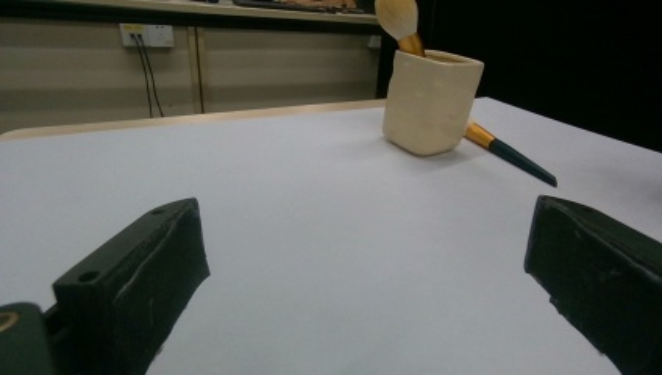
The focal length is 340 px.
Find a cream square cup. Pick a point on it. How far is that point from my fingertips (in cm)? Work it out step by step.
Where the fingertips would meet: pixel (360, 210), depth ≈ 11.4 cm
Cream square cup: pixel (434, 80), depth ≈ 35.7 cm
Forward = object depth − fingertip depth = 35.7 − 11.4 = 24.3 cm
Right of the fingertips ≈ 9.9 cm
Down from the fingertips ≈ -12.1 cm
Straight-line distance = √(forward² + right² + down²) = √(24.3² + 9.9² + (-12.1)²) = 28.9 cm
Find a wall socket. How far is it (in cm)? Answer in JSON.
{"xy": [156, 35], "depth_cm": 126.2}
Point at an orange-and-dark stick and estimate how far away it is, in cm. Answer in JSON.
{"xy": [476, 135], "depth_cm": 46.0}
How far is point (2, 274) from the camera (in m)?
0.200
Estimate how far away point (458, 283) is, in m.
0.232
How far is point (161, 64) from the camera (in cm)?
133.1
